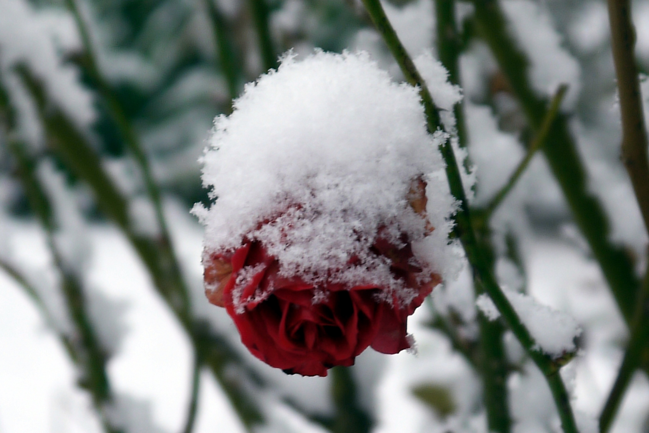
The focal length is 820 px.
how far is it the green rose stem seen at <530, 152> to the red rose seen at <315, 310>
10.9 cm
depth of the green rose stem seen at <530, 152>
27.3 cm
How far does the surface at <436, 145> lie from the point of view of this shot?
20.0 cm
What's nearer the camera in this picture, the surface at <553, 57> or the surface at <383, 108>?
The surface at <383, 108>
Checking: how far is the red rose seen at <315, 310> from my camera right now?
20.4 cm
